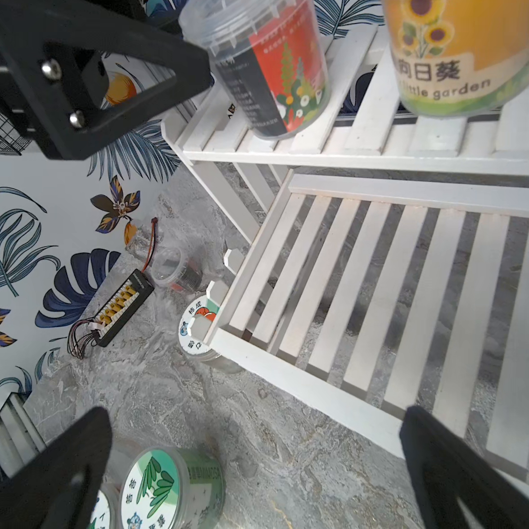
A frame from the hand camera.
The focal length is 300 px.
**How much should the hand move in the plane perpendicular to the gripper's axis to point right at the sunflower tub located at (467, 36)?
[A] 2.7 in to the right and 4.1 in up [B] 2.7 in to the left and 4.1 in down [C] 2.7 in to the right and 4.1 in down [D] 2.7 in to the left and 4.1 in up**
A

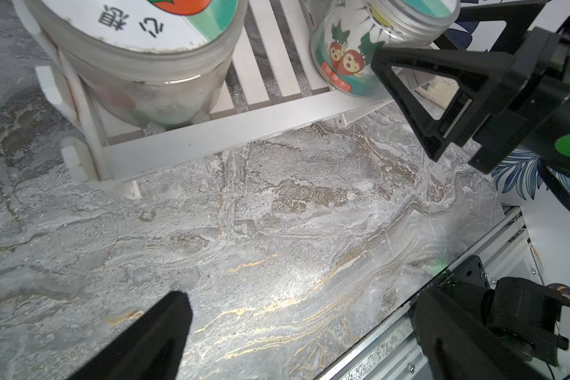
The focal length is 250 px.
**How much should the hand move in the plane perpendicular to the gripper's axis to point right at the green-lidded container located at (395, 3)?
[A] 2.3 in to the left and 4.0 in down [B] 2.3 in to the left and 4.0 in up [C] 2.3 in to the right and 4.0 in up [D] 2.3 in to the right and 4.0 in down**
C

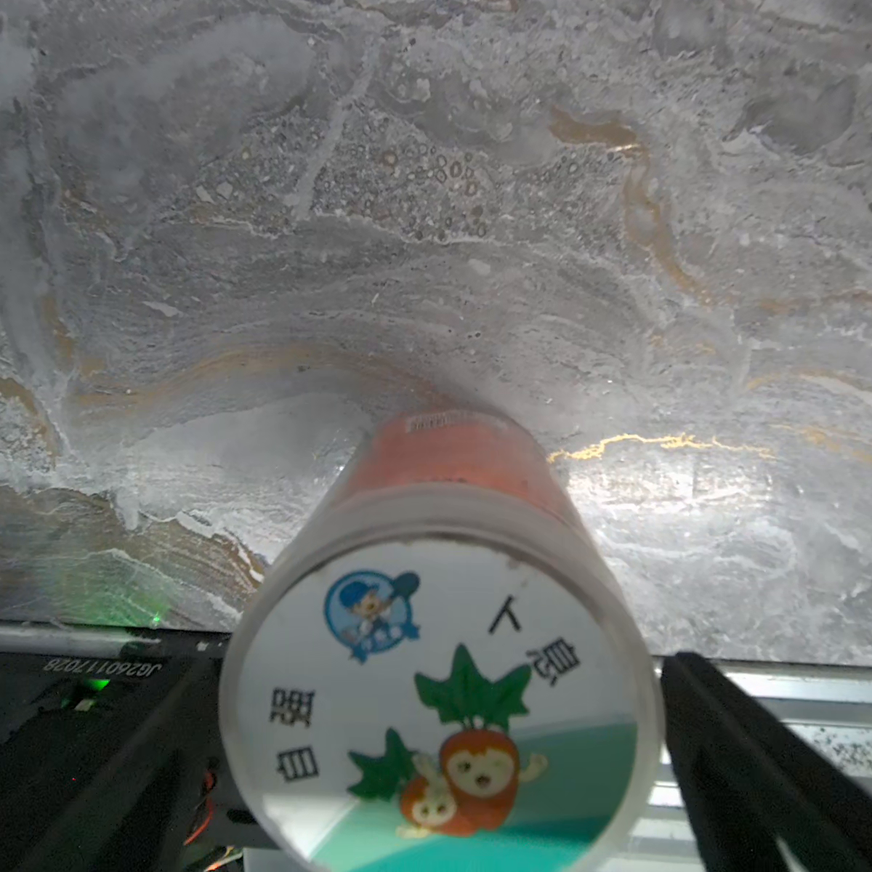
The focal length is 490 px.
**How much should the hand move in the plane perpendicular to the gripper's axis to point right at the tomato-lid container located at (455, 601)?
[A] 0.1 in to the right and 1.0 in down [B] 0.1 in to the right and 1.0 in up**
B

